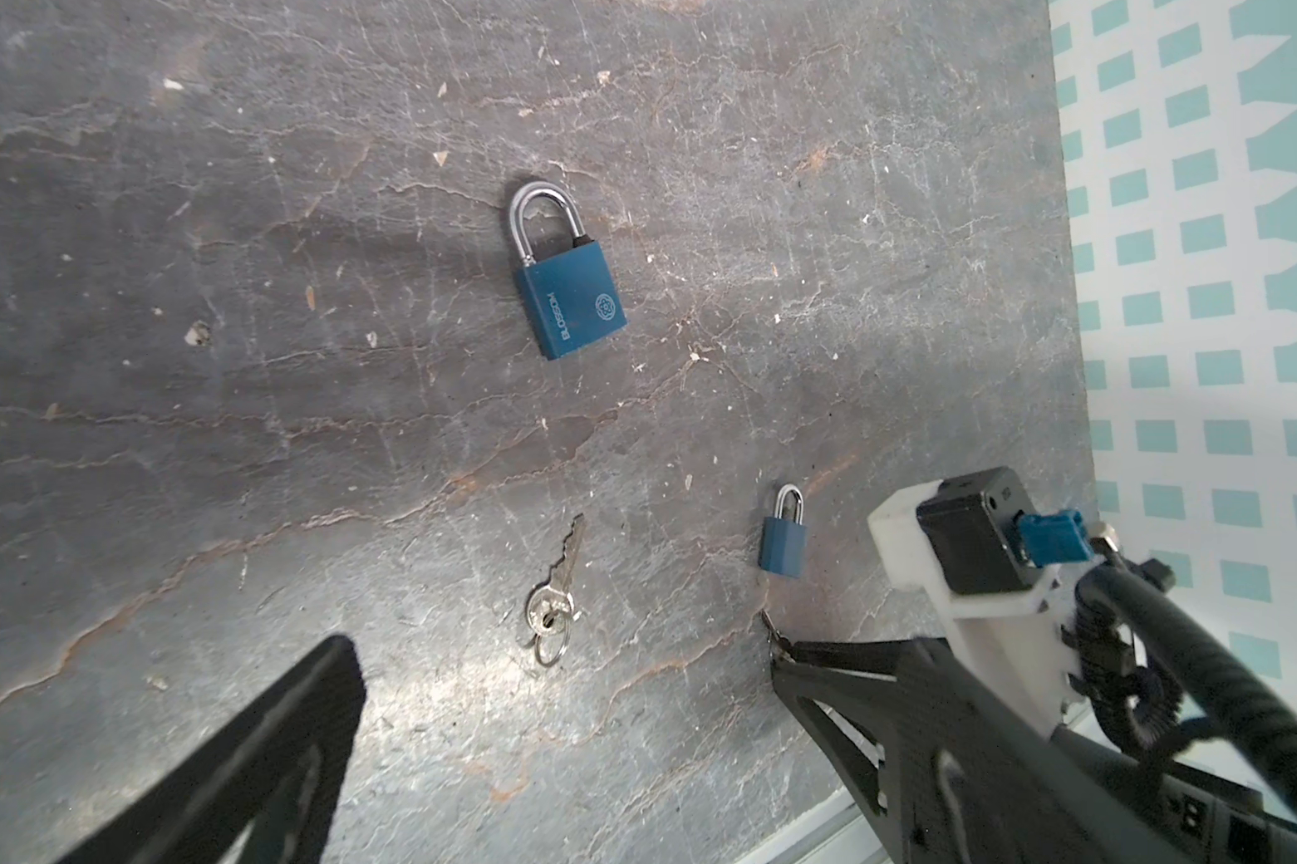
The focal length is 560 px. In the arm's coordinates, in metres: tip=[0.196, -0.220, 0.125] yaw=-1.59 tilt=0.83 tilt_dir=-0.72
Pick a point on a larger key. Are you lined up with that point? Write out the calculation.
Larger key: at (556, 592)
Going straight down, the gripper lands at: (420, 555)
Error right in the image ≈ 0.052 m
Error up in the image ≈ -0.019 m
Image right, in the arm's axes = (cos(yaw), sin(yaw)) = (cos(-1.59), sin(-1.59)) = (-0.019, -1.000)
Image up, in the arm's axes = (-sin(yaw), cos(yaw)) = (1.000, -0.019)
Move = error right × image right + error up × image up = 0.052 × (-0.019, -1.000) + (-0.019) × (1.000, -0.019) = (-0.020, -0.052) m
Goal = tip + move = (0.196, -0.220) + (-0.020, -0.052) = (0.176, -0.272) m
Distance to move = √((-0.020)² + (-0.052)²) = 0.056 m
Lined up (within 0.02 m)? 0.056 ≥ 0.02, so no
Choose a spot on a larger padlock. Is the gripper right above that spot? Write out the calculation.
Larger padlock: at (568, 293)
Going straight down, the gripper lands at: (420, 555)
Error right in the image ≈ 0.047 m
Error up in the image ≈ 0.089 m
Image right, in the arm's axes = (cos(yaw), sin(yaw)) = (cos(-1.59), sin(-1.59)) = (-0.019, -1.000)
Image up, in the arm's axes = (-sin(yaw), cos(yaw)) = (1.000, -0.019)
Move = error right × image right + error up × image up = 0.047 × (-0.019, -1.000) + 0.089 × (1.000, -0.019) = (0.088, -0.049) m
Goal = tip + move = (0.196, -0.220) + (0.088, -0.049) = (0.284, -0.269) m
Distance to move = √(0.088² + (-0.049)²) = 0.101 m
Lined up (within 0.02 m)? 0.101 ≥ 0.02, so no
